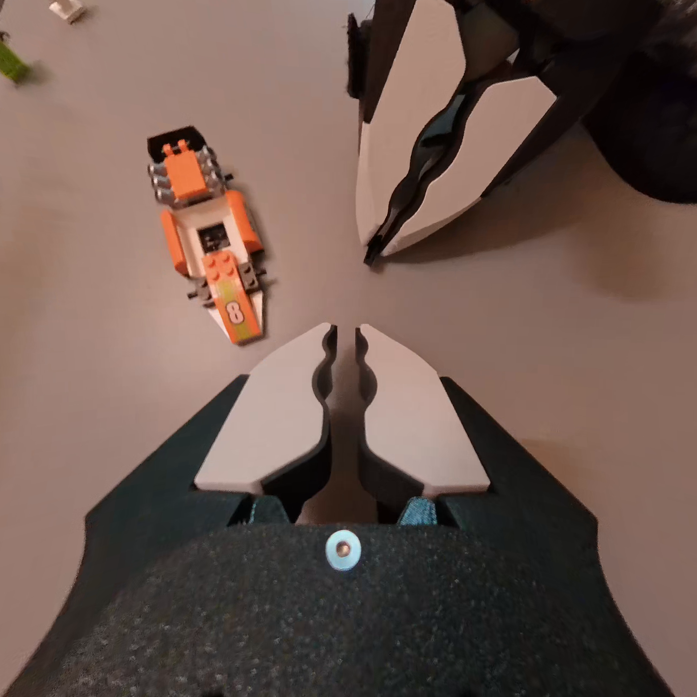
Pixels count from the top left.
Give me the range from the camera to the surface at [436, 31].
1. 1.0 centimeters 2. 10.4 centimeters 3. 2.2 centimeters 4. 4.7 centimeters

2

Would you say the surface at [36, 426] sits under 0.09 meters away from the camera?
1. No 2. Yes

1

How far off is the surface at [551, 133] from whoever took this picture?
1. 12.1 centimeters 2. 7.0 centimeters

1

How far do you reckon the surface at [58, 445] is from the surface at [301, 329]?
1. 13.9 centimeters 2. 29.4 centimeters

1

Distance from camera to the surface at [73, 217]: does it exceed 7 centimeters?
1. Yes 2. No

1

